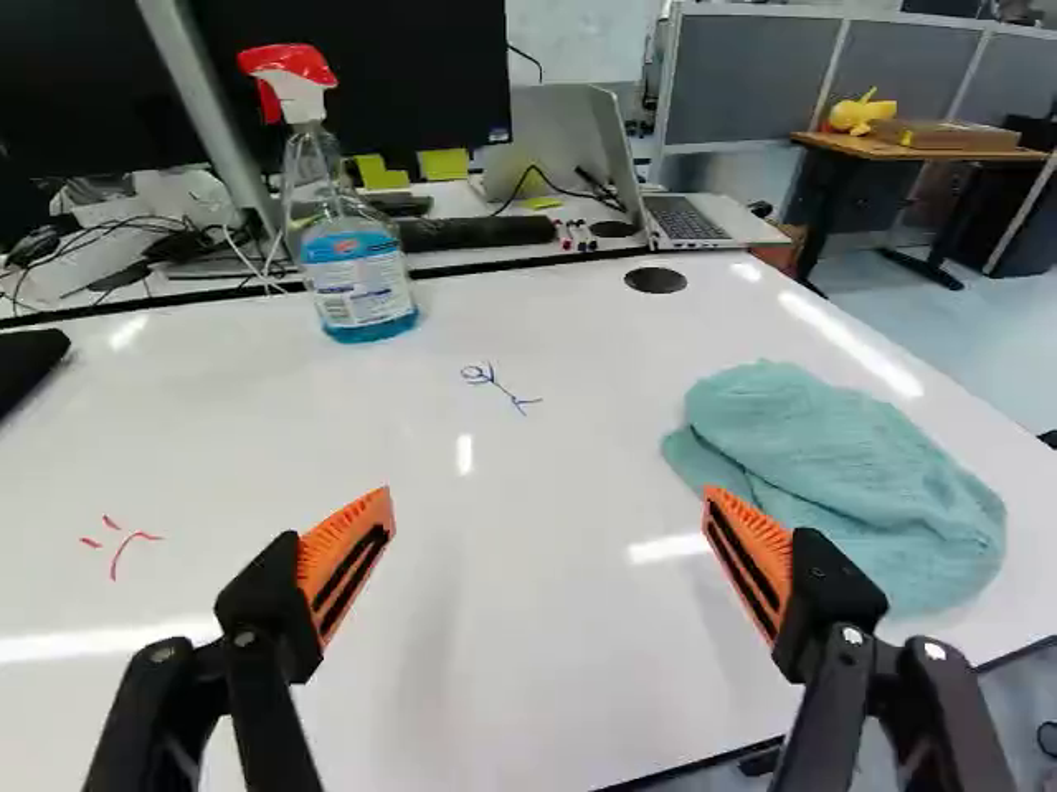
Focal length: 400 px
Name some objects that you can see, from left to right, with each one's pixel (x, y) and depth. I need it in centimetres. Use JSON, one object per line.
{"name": "spray bottle", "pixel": [350, 256], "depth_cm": 40.7}
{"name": "yellow sticky note", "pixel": [374, 172], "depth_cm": 65.6}
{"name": "black computer monitor", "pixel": [412, 75], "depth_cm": 57.4}
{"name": "yellow sticky note", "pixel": [451, 164], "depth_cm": 69.9}
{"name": "silver laptop", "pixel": [562, 129], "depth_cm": 81.0}
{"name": "teal cloth", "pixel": [848, 466], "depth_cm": 25.7}
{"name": "yellow plush toy", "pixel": [854, 117], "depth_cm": 196.9}
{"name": "cardboard box", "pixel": [904, 132], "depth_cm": 183.9}

